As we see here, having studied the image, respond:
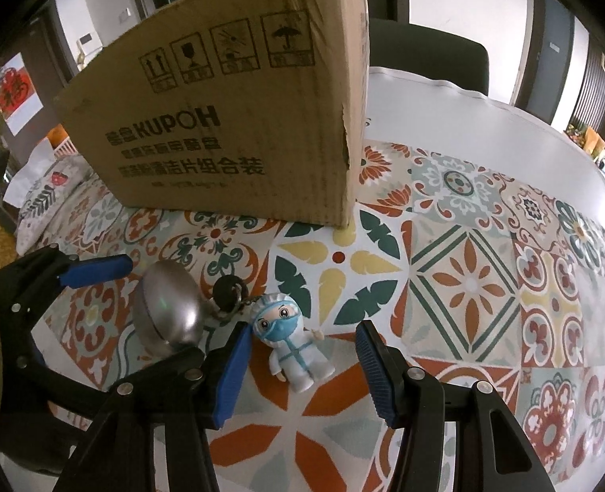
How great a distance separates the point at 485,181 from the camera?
0.180m

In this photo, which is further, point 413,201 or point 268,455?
point 413,201

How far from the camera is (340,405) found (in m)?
0.104

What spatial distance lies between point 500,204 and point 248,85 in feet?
0.703

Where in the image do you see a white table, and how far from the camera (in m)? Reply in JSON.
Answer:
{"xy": [477, 121], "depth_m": 0.250}

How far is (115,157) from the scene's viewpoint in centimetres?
14.0

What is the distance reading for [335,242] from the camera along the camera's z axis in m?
0.159

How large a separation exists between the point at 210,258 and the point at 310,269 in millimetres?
71

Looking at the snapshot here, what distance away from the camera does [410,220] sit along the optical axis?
163mm

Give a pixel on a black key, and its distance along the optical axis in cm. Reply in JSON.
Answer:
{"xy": [225, 293], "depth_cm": 13.7}

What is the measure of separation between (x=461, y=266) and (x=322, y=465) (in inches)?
5.75

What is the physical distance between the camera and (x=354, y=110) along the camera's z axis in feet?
0.331

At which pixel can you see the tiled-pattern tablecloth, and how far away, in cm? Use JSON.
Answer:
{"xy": [470, 284], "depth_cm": 13.0}

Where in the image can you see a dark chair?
(429, 57)

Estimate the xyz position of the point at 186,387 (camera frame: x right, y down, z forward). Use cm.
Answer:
(-3.8, 4.5, 6.4)

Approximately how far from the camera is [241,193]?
15.3 cm

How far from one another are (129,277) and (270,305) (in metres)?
0.139

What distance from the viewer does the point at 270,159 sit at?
0.397 feet

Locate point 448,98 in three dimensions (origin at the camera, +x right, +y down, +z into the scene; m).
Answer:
(0.233, -0.244, 0.292)

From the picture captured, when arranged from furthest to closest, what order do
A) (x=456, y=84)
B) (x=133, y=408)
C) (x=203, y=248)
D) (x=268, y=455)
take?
(x=456, y=84) > (x=203, y=248) > (x=268, y=455) > (x=133, y=408)

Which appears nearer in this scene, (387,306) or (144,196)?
(387,306)
